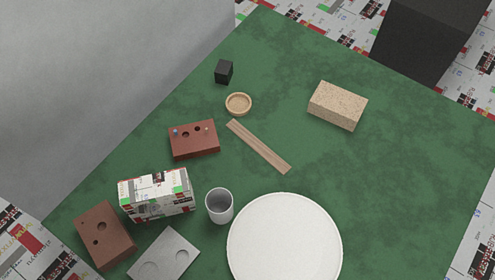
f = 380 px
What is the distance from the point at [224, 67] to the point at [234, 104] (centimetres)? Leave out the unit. 8.8
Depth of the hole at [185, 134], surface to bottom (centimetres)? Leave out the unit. 1.1
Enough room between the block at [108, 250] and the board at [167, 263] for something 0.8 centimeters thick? Yes
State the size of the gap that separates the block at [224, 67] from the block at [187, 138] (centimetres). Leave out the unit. 11.0
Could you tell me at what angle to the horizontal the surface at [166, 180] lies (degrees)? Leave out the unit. 0
